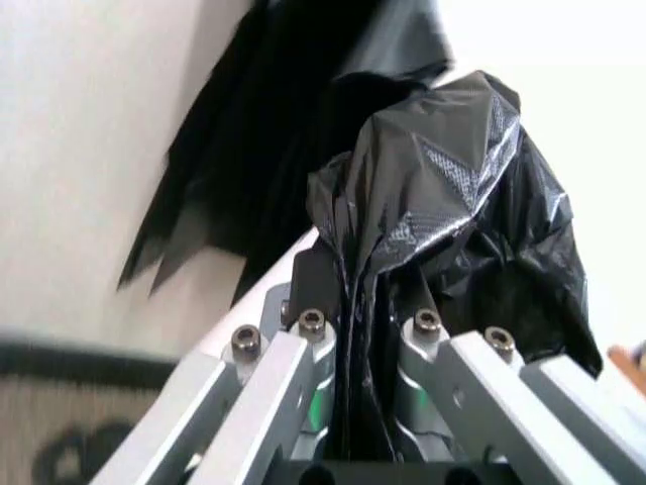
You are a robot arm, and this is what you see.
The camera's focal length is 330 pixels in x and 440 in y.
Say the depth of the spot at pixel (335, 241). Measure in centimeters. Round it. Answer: ~11 centimeters
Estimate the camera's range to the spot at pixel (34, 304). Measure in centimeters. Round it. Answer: ~35 centimeters
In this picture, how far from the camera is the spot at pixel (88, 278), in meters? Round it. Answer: ~0.36 meters
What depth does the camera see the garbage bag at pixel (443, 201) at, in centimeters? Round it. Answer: ~11 centimeters
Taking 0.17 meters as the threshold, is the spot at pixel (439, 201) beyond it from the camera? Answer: no
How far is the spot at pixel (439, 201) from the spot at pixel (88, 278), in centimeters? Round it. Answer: ~39 centimeters
